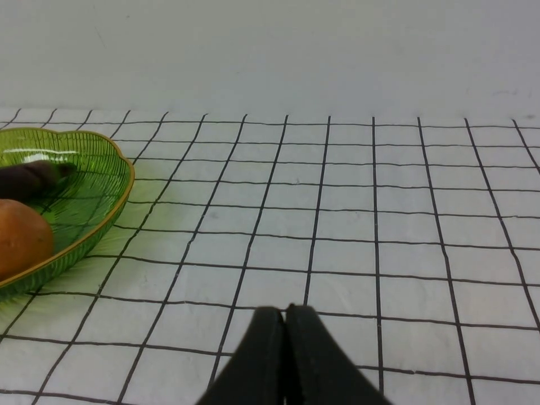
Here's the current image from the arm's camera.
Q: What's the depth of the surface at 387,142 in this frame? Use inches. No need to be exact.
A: 20 in.
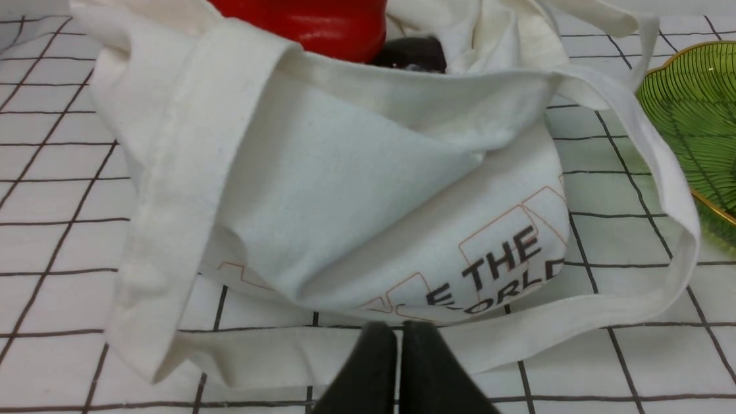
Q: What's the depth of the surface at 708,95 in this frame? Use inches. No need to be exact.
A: 16 in.
